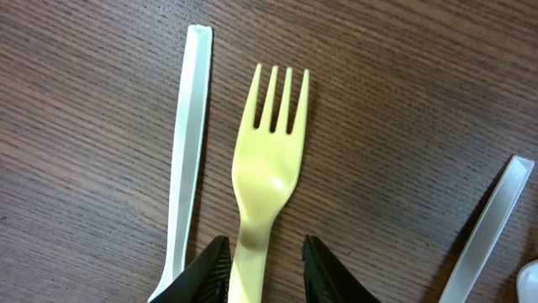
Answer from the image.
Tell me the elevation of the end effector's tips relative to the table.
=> About 0.9 inches.
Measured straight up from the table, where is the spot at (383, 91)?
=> About 0.0 inches.
